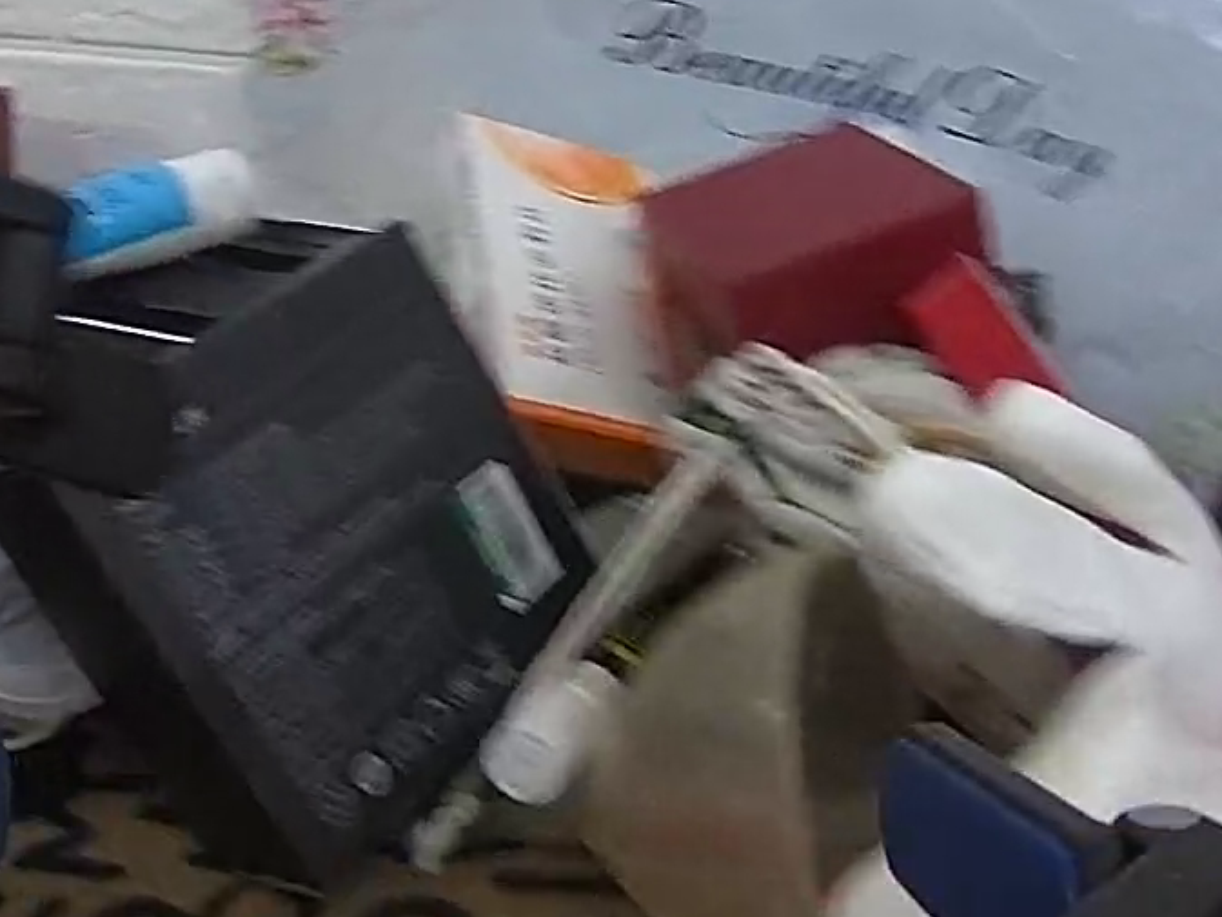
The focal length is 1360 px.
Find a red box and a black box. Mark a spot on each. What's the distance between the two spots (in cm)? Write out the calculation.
Red box: pixel (798, 247), depth ~ 30.4 cm
Black box: pixel (324, 609), depth ~ 25.4 cm
Gap across the image ~ 12.8 cm
Depth gap = 30.4 - 25.4 = 5.0 cm
Straight-line distance = sqrt(gap across the image**2 + depth gap**2) = sqrt(12.8**2 + 5.0**2) = 13.7 cm
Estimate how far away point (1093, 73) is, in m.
0.388
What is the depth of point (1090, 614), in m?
0.212
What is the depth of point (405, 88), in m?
0.486
